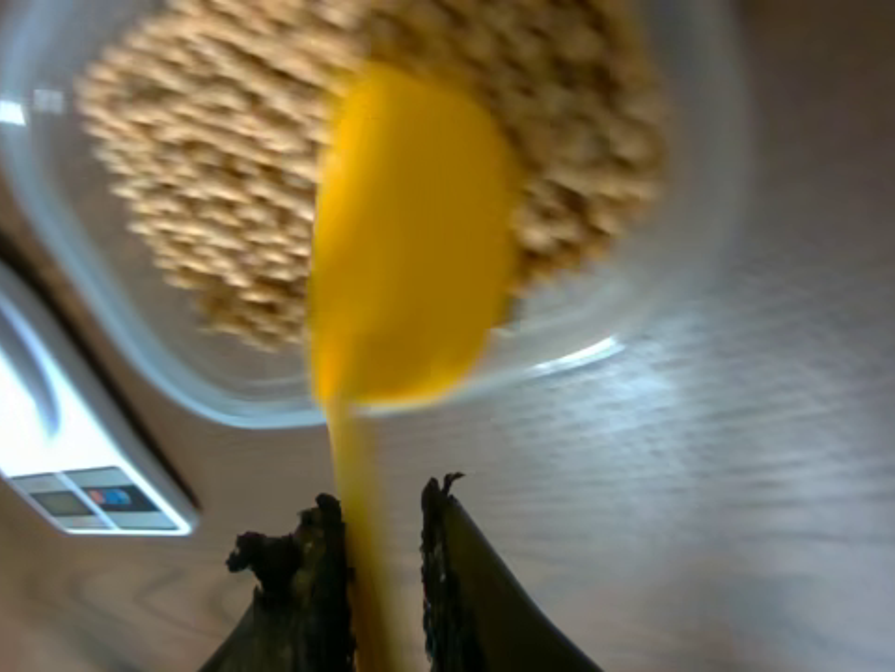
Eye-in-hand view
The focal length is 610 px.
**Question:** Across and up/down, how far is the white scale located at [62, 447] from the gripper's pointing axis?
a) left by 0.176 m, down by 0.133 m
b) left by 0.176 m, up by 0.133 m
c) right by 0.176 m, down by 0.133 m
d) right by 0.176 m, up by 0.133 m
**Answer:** a

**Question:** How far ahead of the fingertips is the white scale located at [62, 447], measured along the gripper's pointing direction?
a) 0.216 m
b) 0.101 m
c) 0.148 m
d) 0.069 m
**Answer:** a

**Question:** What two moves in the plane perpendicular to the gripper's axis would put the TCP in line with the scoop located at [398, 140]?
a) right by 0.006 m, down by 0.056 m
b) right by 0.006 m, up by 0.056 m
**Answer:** b

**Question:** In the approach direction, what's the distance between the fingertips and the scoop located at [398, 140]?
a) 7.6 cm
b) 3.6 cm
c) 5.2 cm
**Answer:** c

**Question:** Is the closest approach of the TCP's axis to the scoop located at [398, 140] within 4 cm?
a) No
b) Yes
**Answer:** a

